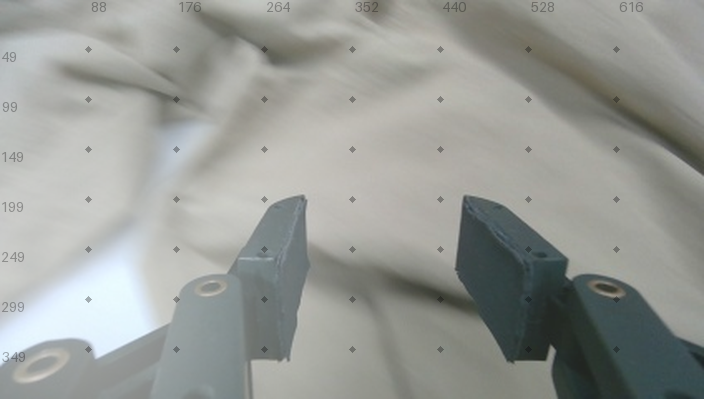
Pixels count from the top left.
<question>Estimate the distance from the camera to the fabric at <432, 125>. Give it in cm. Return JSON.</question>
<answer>{"value_cm": 21}</answer>
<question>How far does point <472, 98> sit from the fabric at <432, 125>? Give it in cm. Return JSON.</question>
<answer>{"value_cm": 3}</answer>
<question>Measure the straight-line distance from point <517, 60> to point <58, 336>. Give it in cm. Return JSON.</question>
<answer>{"value_cm": 28}</answer>
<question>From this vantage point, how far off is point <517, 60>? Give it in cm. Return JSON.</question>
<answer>{"value_cm": 23}</answer>
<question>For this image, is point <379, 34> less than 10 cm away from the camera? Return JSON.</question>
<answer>{"value": false}</answer>
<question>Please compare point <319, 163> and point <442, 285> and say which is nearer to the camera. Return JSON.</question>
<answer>{"value": "point <442, 285>"}</answer>
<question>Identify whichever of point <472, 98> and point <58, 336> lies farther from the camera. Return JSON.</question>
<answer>{"value": "point <472, 98>"}</answer>
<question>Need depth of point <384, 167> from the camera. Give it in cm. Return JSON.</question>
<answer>{"value_cm": 19}</answer>
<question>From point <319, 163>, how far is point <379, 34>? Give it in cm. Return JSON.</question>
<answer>{"value_cm": 12}</answer>
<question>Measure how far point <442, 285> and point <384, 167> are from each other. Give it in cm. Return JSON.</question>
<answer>{"value_cm": 7}</answer>
